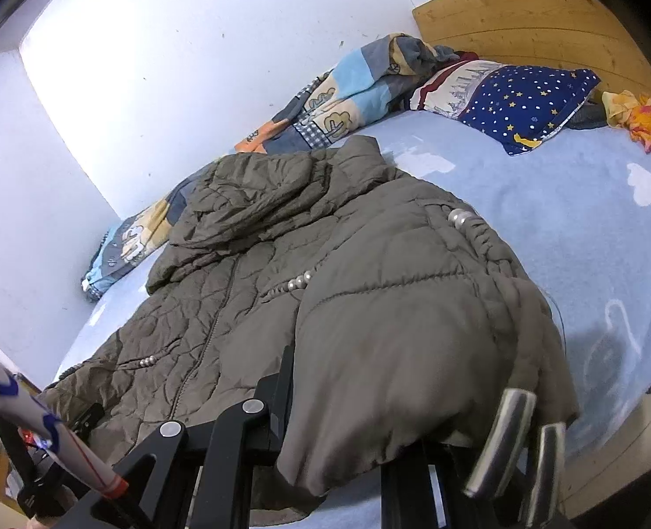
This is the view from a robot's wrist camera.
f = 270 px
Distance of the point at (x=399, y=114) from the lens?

768 millimeters

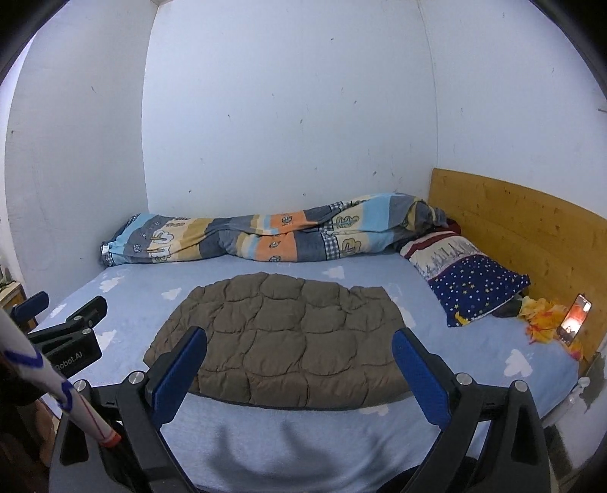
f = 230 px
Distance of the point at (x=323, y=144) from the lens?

1257 millimeters

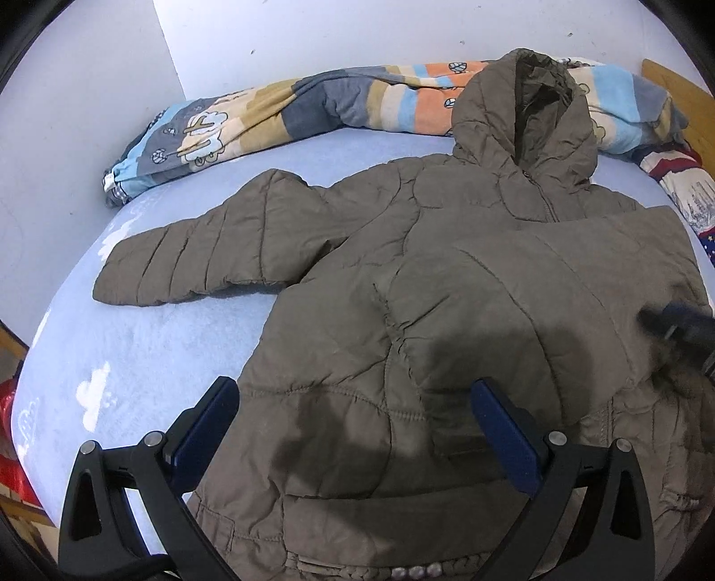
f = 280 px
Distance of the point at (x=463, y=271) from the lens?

153 millimeters

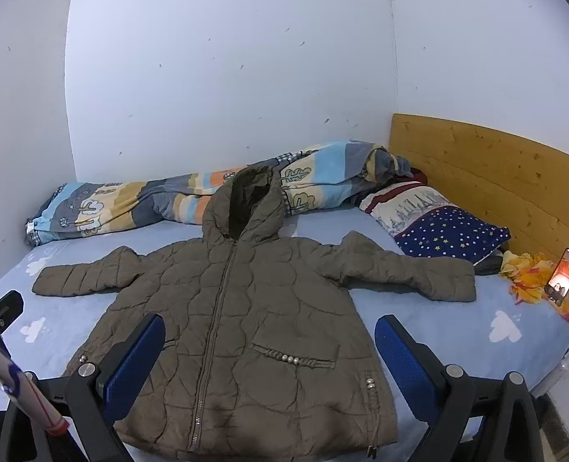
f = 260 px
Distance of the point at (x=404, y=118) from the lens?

1213 millimeters

